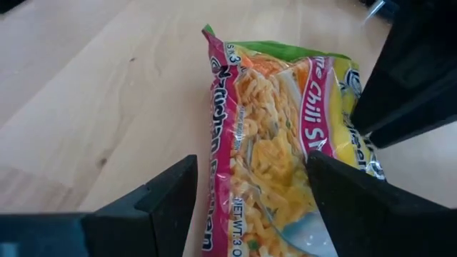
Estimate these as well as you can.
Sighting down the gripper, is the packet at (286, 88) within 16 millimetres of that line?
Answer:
No.
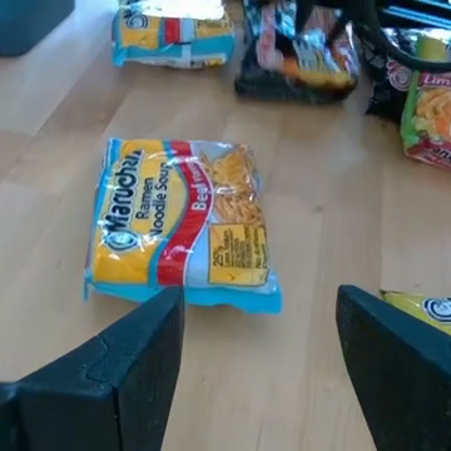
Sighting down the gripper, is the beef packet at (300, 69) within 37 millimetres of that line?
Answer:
No.
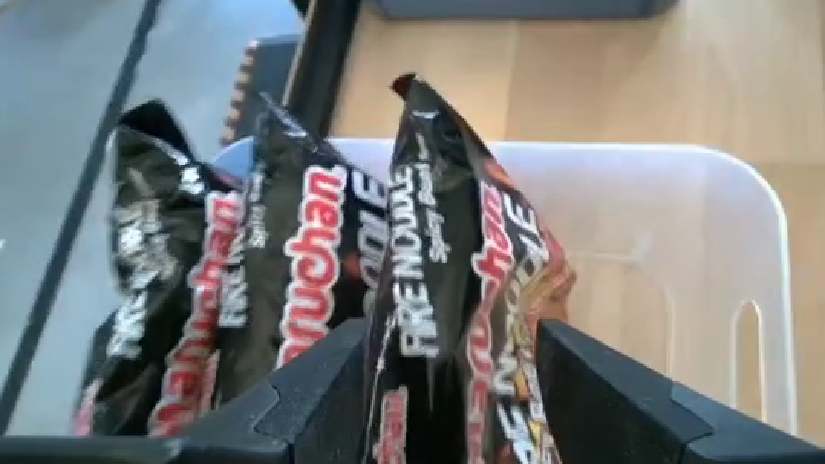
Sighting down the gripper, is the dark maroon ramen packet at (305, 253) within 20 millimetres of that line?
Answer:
No.
